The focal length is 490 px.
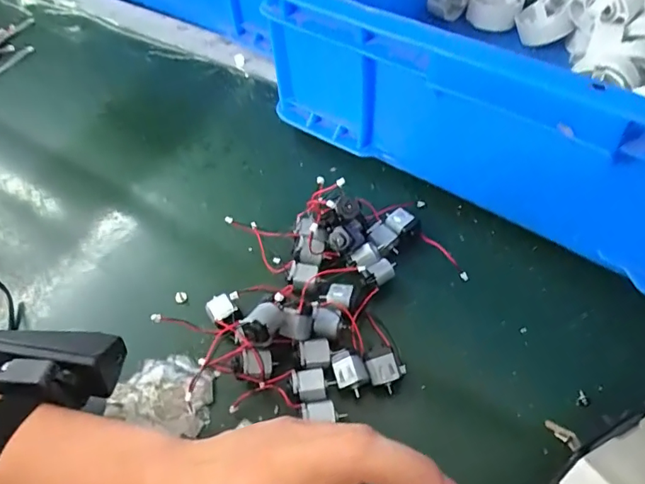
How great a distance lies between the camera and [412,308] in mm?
337

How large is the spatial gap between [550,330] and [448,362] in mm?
72

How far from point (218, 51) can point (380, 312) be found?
1.168 ft

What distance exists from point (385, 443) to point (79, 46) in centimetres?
59.2

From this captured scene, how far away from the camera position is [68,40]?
0.58 meters

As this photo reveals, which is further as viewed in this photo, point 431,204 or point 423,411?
point 431,204

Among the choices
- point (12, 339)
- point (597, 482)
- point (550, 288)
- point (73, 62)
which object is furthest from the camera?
point (73, 62)

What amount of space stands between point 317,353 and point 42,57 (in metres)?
0.53

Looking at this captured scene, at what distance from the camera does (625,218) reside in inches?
11.49

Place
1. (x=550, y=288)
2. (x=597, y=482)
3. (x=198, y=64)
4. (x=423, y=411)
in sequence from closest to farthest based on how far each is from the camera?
1. (x=597, y=482)
2. (x=423, y=411)
3. (x=550, y=288)
4. (x=198, y=64)

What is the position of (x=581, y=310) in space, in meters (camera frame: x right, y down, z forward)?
(0.173, 0.045, 0.329)

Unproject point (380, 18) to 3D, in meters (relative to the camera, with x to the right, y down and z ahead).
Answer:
(0.032, -0.121, 0.269)

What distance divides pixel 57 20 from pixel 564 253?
630mm

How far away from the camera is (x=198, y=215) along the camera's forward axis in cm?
40.1

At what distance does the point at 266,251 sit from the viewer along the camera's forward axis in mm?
362

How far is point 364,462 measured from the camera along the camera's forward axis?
18.4cm

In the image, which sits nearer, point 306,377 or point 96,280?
point 306,377

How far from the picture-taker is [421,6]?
1.768 feet

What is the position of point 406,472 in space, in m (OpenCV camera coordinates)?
(0.031, 0.086, 0.184)

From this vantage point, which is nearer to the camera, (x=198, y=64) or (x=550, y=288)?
(x=550, y=288)

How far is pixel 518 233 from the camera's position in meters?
0.36

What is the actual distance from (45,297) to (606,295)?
40.3cm

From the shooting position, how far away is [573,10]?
0.45 metres
